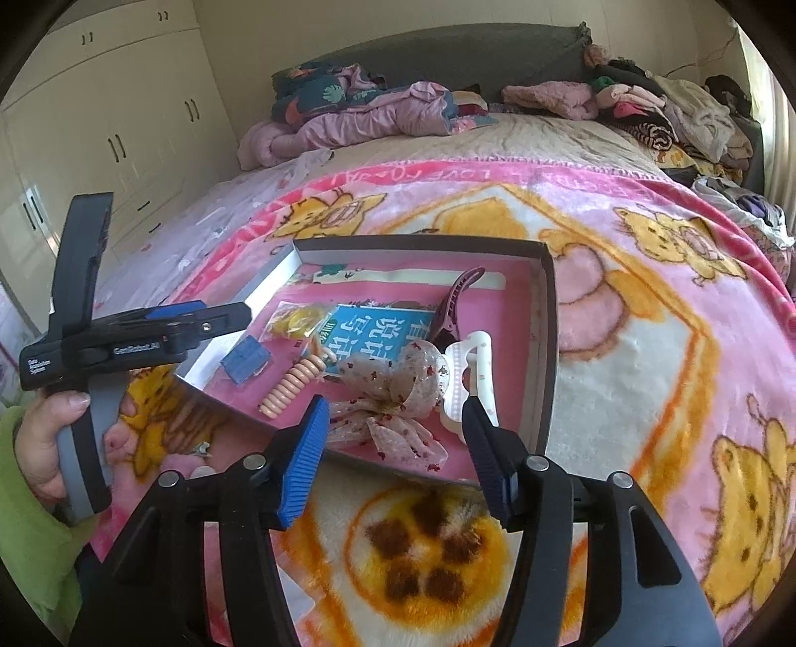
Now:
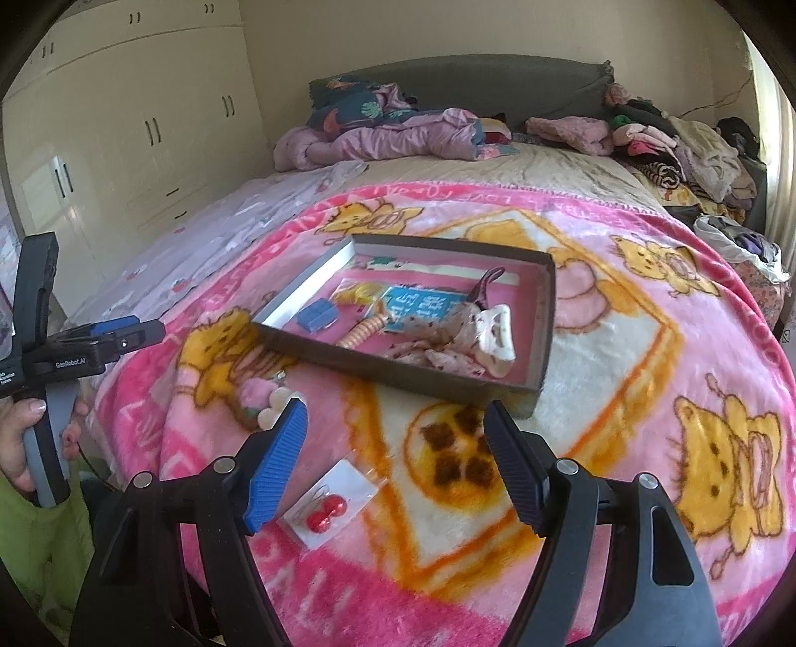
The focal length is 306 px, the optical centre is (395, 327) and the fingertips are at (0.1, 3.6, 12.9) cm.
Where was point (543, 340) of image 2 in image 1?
[541, 376]
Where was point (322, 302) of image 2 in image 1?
[249, 342]
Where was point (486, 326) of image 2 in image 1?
[454, 375]
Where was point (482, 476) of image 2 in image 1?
[449, 591]
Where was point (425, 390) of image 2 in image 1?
[372, 472]
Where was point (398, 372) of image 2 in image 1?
[331, 454]
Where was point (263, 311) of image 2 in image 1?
[191, 355]
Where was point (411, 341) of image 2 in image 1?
[350, 401]
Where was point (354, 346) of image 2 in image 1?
[282, 406]
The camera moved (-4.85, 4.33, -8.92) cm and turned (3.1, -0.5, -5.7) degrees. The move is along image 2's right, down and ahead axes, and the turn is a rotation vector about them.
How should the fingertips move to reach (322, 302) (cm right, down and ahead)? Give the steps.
In image 1: (249, 342)
Lens distortion: too large to triangulate
Estimated depth ≈ 35.0 cm
Right of the camera ≈ -8.5 cm
Down from the camera ≈ -3.0 cm
From the fingertips = (right, down, depth) - fingertips = (-8.5, -3.0, 35.0) - (0.1, 3.6, 12.9) = (-8.6, -6.6, 22.1) cm
Would the fingertips close on that exact spot? no
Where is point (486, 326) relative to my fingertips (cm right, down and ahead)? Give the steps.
In image 1: (454, 375)
Lens distortion: small
With the camera's turn undone = (454, 375) rotated by (-3.1, 0.5, 5.7) degrees = (451, 398)
Disparity in y = 398 - 326 = 72 px
Pixels from centre = 398 - 327 = 71 px
Depth = (focal length * move down - pixels from centre * move ahead) / disparity = (306 * 4.33 - 71 * (-8.92)) / 72 = (1324.98 - (-633.32)) / 72 = 1958.3 / 72 = 27.2 cm
Right of the camera ≈ 8.4 cm
Down from the camera ≈ -0.1 cm
From the fingertips = (right, down, depth) - fingertips = (8.4, -0.1, 27.2) - (0.1, 3.6, 12.9) = (8.3, -3.7, 14.3) cm
Would the fingertips close on that exact spot? no
